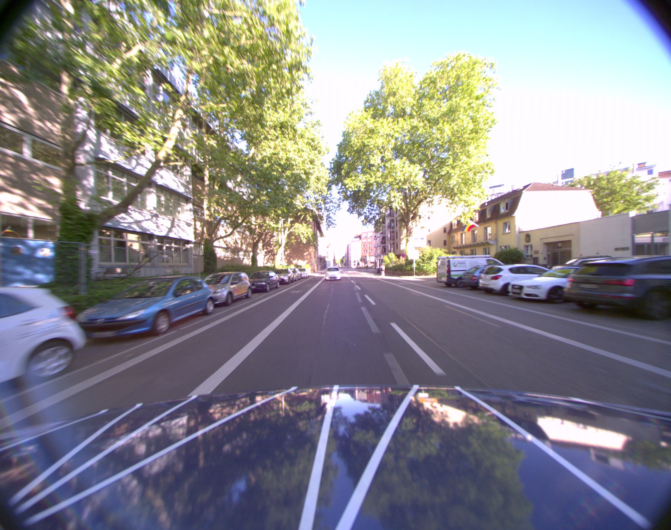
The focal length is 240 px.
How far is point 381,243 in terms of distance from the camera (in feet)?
232

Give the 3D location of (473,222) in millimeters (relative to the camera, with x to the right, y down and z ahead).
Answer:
(19884, -6493, 34284)

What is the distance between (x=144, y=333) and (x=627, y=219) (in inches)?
1258

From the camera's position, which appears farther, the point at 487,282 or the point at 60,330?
the point at 487,282

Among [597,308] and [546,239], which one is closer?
[597,308]

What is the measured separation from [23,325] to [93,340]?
1991 millimetres

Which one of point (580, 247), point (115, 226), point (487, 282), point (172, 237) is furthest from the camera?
point (580, 247)

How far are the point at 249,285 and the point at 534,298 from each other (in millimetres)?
12907

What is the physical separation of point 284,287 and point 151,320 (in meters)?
14.4

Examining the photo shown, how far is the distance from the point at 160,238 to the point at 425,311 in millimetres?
19452

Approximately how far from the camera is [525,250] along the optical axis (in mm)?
29982

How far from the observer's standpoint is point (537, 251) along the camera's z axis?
92.6 feet

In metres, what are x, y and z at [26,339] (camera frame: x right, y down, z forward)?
(-4.38, 1.01, 3.33)

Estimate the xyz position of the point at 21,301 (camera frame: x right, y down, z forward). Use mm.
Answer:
(-4642, 504, 3472)

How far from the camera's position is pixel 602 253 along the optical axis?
69.4 ft

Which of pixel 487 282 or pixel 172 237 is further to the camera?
pixel 172 237

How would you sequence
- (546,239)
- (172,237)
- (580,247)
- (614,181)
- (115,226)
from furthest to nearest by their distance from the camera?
(614,181) → (546,239) → (580,247) → (172,237) → (115,226)

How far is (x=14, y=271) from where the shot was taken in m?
10.1

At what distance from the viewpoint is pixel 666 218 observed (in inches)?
673

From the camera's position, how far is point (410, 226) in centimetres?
3433

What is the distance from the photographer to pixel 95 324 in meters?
5.11

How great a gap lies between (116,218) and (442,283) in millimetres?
17986

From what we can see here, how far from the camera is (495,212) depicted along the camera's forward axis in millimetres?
35619
